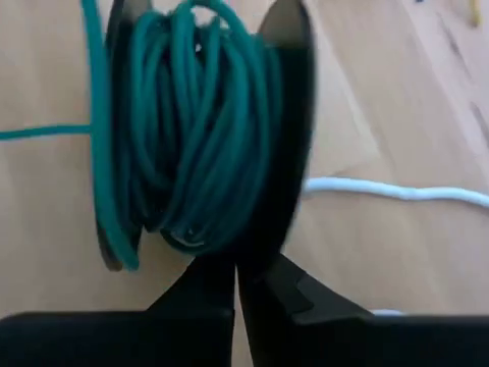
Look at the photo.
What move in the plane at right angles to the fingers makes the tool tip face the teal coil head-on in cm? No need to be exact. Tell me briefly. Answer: It needs 2 cm to the left and 4 cm up.
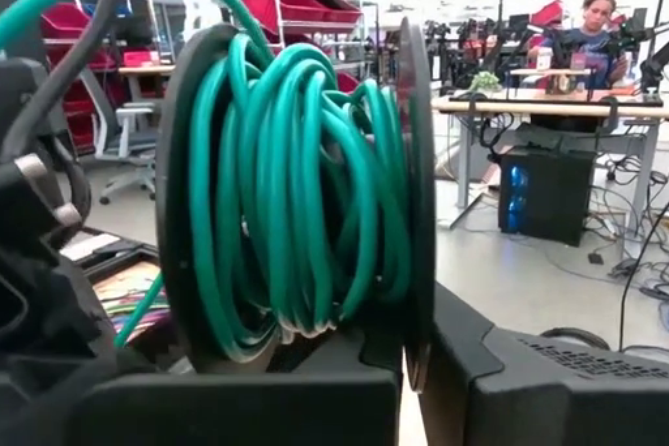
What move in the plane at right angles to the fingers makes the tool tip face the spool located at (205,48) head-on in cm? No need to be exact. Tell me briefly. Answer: It needs 4 cm to the left and 6 cm up.
